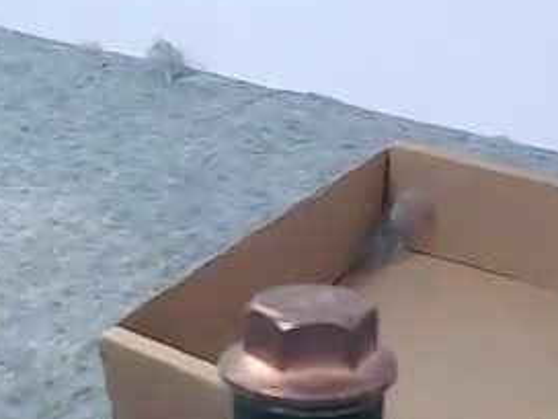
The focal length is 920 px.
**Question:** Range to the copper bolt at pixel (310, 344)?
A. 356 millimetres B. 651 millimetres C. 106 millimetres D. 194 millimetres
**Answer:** C

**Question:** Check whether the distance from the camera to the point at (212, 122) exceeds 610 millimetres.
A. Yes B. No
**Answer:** B

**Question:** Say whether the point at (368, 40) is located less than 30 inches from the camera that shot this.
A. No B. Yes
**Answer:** B

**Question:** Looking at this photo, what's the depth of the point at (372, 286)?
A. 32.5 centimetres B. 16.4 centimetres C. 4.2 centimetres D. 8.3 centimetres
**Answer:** A

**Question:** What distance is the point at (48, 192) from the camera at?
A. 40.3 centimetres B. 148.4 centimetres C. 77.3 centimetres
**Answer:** A

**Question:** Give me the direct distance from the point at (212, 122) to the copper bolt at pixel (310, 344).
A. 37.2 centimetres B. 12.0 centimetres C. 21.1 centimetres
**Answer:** A

